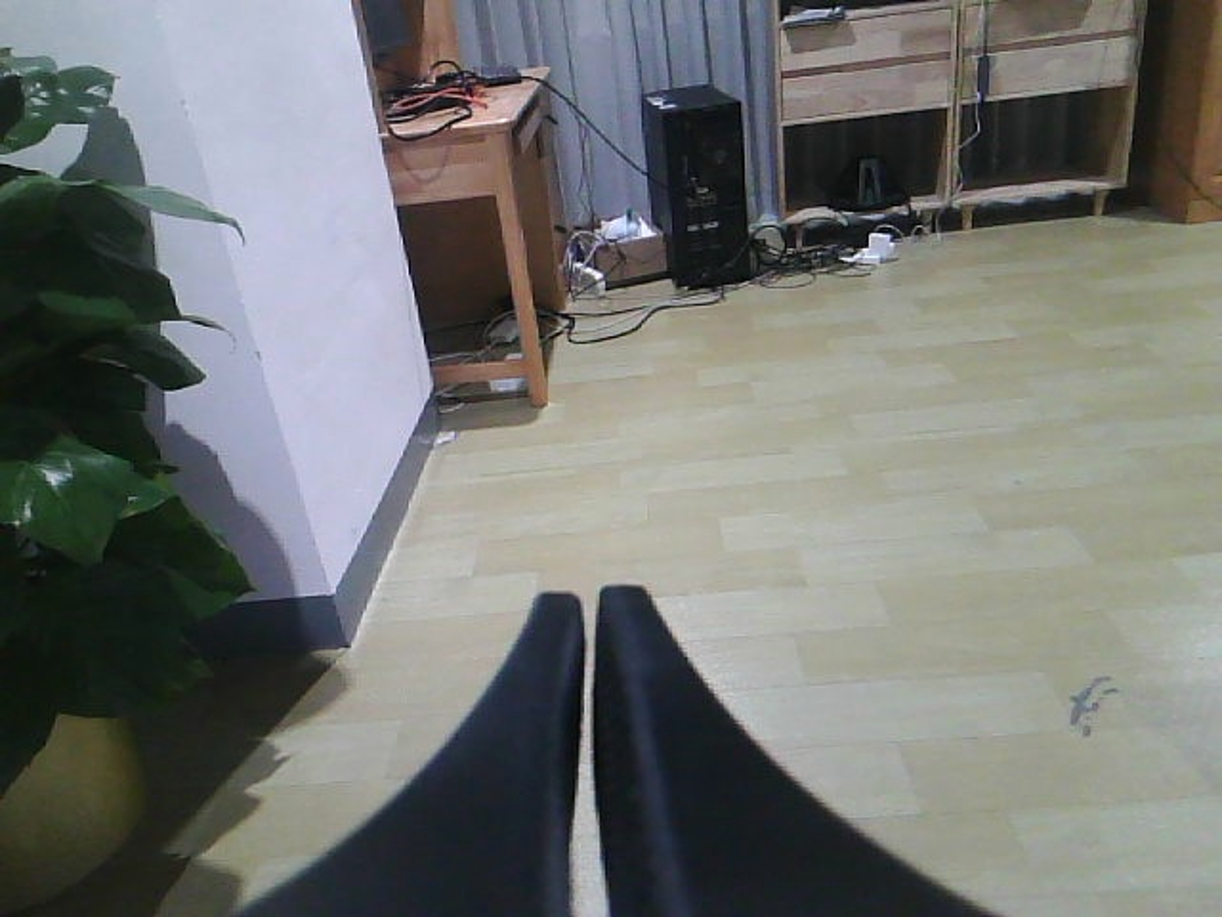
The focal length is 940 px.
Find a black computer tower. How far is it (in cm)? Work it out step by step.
Position in the image: (694, 123)
Edges: (690, 85), (703, 286)
Apparent size = √((703 - 690)² + (286 - 85)²) = 201 px
Actual size ≈ 67.6 cm
Distance from the camera = focal length · actual size / apparent size = 940 · 67.6 / 201 = 316.1 cm
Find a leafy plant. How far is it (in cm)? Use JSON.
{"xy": [100, 497], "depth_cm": 86.1}
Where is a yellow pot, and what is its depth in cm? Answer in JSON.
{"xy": [73, 807], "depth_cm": 121.0}
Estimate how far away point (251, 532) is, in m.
1.54
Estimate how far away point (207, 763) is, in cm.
142.9
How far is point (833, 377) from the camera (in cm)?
207.1
